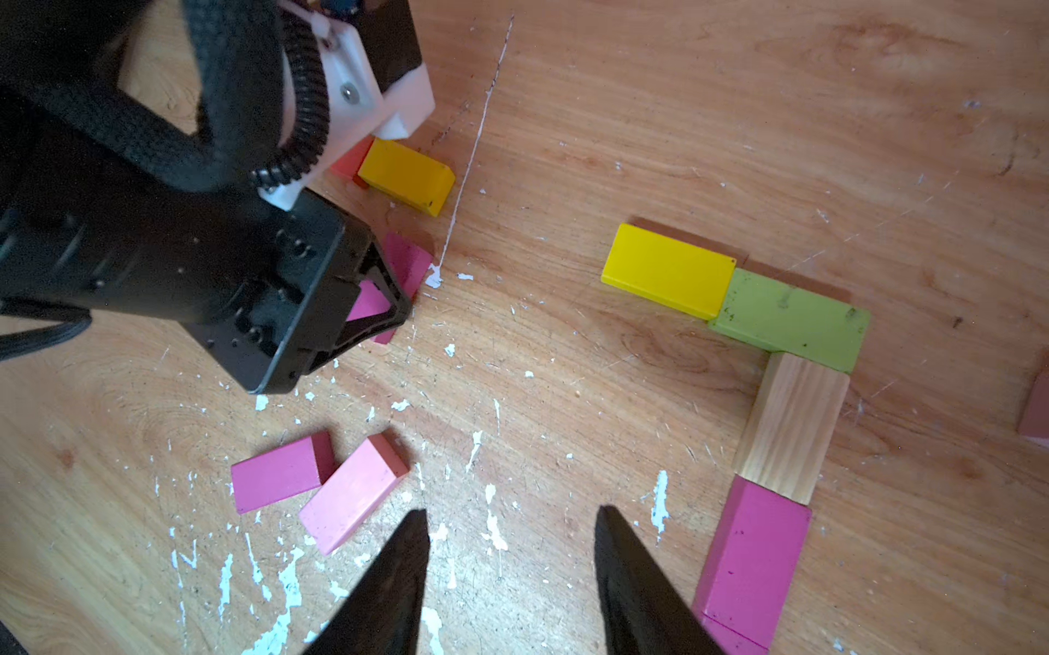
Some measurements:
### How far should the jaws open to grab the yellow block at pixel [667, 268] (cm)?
3.3 cm

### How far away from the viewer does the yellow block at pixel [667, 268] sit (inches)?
7.6 in

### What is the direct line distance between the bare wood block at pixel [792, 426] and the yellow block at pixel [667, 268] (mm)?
90 mm

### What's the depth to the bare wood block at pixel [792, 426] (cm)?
17.4 cm

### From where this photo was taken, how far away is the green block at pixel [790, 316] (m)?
0.178 m

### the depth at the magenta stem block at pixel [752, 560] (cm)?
17.0 cm

